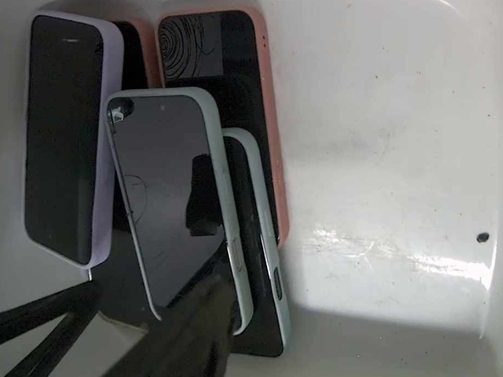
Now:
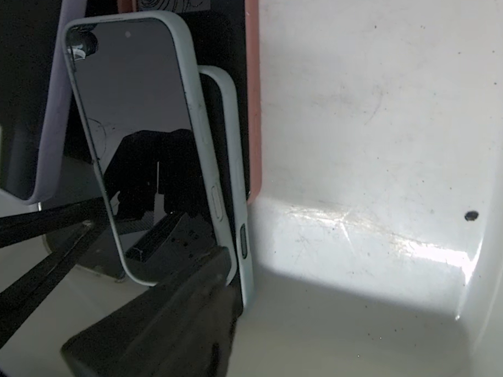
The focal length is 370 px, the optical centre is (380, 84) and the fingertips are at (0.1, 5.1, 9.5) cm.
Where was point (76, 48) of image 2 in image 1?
[115, 110]
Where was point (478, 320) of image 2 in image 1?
[500, 335]
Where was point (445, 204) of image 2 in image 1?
[457, 229]
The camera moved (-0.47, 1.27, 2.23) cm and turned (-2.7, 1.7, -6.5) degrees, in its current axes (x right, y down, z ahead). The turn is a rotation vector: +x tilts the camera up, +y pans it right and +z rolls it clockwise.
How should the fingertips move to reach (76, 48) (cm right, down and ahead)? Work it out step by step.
Same point in image 1: (115, 110)
Lens distortion: small, but non-square pixels can throw off triangulation
Depth: about 20.3 cm
Right of the camera = (x - centre x) * depth / focal length = (76 - 380) * 20.3 / 370 = -16.7 cm
Down from the camera = (y - centre y) * depth / focal length = (48 - 84) * 20.3 / 370 = -2.0 cm
From the fingertips = (right, down, depth) - fingertips = (-16.7, -2.0, 20.3) - (0.1, 5.1, 9.5) = (-16.8, -7.1, 10.8) cm
Between the fingers? no
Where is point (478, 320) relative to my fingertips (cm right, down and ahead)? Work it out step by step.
Same point in image 1: (500, 335)
Lens distortion: small, but non-square pixels can throw off triangulation
Depth: about 19.9 cm
Right of the camera: about 5.3 cm
Down from the camera: about 11.9 cm
From the fingertips = (right, down, depth) - fingertips = (5.3, 11.9, 19.9) - (0.1, 5.1, 9.5) = (5.2, 6.8, 10.4) cm
Between the fingers? no
